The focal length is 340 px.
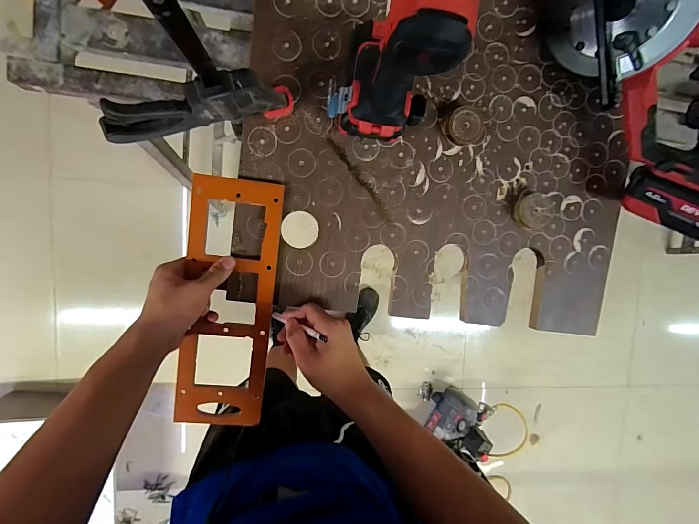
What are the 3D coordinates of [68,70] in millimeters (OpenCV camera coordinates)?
(-337, -229, 409)

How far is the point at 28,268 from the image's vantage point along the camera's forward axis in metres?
1.77

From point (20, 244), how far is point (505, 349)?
2.42 meters

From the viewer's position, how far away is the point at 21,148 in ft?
5.05

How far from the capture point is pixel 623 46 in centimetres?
39.4

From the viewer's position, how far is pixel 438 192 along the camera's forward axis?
0.46 metres

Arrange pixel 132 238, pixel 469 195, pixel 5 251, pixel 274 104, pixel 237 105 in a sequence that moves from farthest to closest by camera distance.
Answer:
pixel 5 251 > pixel 132 238 > pixel 469 195 > pixel 274 104 > pixel 237 105

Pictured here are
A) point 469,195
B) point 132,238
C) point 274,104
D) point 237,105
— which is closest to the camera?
point 237,105

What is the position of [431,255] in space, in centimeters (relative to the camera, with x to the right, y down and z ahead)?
(11.3, -1.0, 47.0)

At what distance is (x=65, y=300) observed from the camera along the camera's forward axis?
4.366 ft

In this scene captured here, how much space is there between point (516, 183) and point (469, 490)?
38.1cm

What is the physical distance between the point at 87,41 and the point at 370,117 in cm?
36.5

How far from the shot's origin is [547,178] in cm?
48.0

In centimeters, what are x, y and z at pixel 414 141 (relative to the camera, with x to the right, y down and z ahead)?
(8.6, -15.9, 45.2)

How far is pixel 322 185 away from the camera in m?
0.44

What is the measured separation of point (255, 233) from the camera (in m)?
0.44

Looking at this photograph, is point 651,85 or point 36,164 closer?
point 651,85

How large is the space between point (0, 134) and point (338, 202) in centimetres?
183.0

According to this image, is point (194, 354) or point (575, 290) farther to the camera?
point (575, 290)

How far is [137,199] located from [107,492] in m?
1.08

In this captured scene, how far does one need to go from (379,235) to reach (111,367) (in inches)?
12.94

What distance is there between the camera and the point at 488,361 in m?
1.57
